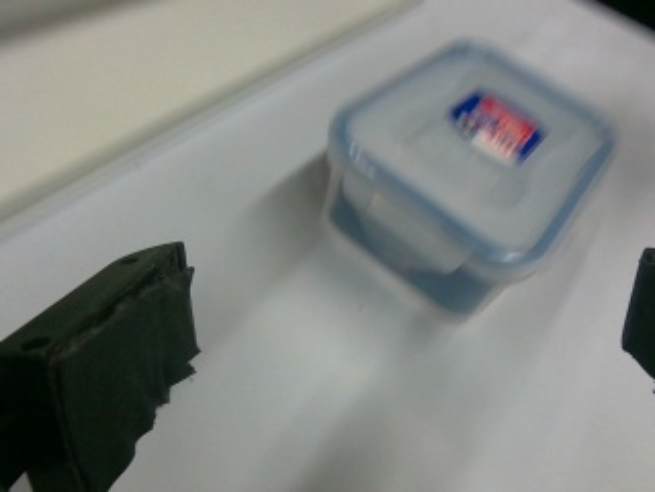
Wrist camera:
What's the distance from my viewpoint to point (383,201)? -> 15.3 centimetres
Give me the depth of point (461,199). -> 14.8 centimetres
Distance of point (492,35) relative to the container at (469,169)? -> 23.6 centimetres
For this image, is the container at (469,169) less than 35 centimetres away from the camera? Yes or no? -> Yes
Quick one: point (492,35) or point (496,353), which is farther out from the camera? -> Point (492,35)
